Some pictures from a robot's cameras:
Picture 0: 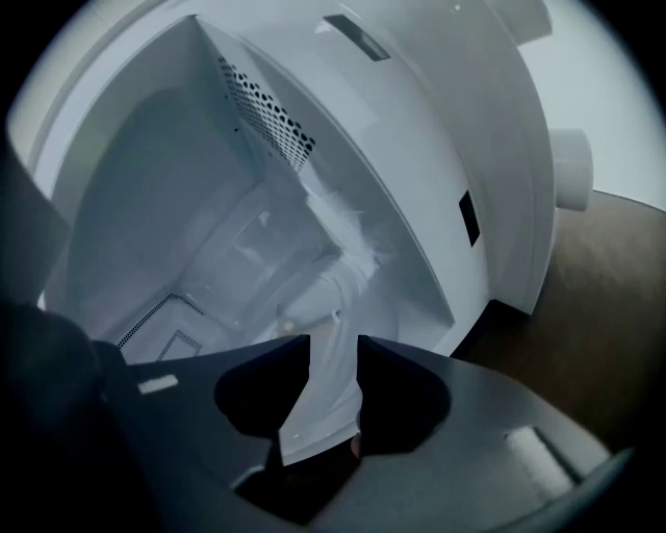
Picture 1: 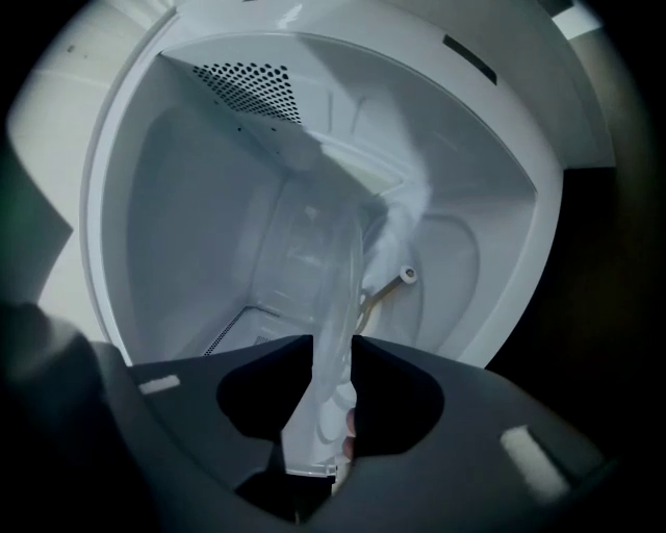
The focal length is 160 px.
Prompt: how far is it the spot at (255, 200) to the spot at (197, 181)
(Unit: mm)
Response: 112 mm

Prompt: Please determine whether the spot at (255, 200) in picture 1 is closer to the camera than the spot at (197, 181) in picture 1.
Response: Nope.

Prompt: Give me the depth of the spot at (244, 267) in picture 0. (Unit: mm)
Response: 288 mm from the camera.

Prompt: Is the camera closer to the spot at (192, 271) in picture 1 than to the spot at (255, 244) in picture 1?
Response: Yep.

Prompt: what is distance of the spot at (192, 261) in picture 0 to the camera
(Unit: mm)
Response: Somewhere near 244 mm.

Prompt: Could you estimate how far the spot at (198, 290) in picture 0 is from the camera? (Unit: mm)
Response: Its depth is about 263 mm.

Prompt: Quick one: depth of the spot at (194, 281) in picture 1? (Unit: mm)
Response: Approximately 159 mm.

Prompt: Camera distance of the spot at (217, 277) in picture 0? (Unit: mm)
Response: Its depth is about 275 mm.

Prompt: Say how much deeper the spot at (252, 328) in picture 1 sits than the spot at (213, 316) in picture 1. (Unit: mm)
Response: Depth difference is 73 mm.

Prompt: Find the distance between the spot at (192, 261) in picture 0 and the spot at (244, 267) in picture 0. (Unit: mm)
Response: Close to 105 mm.

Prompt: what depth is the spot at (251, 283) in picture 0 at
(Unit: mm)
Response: Maybe 301 mm.

